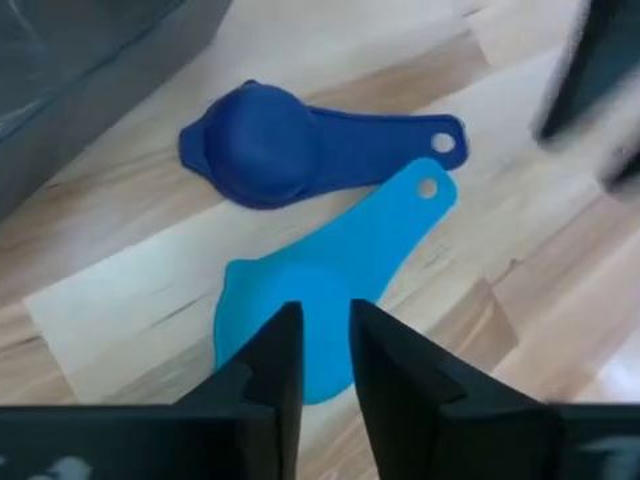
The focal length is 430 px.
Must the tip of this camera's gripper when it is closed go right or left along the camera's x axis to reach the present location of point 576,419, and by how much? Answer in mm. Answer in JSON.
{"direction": "right", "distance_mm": 20}

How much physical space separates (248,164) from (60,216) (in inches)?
2.80

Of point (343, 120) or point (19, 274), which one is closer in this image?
point (19, 274)

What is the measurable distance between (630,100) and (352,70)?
0.256m

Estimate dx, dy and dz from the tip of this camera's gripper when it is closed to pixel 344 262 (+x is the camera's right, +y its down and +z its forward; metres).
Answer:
(0.009, -0.011, 0.081)

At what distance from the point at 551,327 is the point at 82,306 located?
238 millimetres

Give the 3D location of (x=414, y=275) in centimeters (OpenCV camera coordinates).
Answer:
(4.4, 1.7, 21.2)

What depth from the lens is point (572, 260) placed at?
0.273 m

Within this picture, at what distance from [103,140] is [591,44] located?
0.202 meters

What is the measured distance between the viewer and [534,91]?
0.968ft

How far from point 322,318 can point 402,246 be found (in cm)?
6.0

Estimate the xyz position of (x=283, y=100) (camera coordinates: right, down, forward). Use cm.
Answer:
(-1.6, -5.9, 18.3)

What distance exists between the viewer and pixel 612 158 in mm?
321

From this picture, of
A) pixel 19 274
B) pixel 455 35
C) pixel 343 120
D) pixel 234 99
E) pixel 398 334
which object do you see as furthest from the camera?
pixel 455 35

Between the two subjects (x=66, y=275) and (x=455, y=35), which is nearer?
(x=66, y=275)

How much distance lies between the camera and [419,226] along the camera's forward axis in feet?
0.698

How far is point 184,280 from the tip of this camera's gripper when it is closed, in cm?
7.1

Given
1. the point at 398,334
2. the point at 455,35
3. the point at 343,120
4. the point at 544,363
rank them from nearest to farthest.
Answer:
the point at 398,334 → the point at 343,120 → the point at 544,363 → the point at 455,35

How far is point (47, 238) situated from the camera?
5.43 inches

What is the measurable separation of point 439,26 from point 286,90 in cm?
12.2

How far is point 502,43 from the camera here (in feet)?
0.953

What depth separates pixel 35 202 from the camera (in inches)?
5.47

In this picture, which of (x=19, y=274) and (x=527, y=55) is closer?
(x=19, y=274)

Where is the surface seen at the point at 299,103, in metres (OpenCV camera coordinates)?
(-0.009, -0.060, 0.189)

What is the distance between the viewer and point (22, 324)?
0.128 meters

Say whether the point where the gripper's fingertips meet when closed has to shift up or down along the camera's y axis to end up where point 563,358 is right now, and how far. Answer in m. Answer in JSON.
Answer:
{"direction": "down", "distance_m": 0.045}

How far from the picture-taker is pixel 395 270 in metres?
0.204
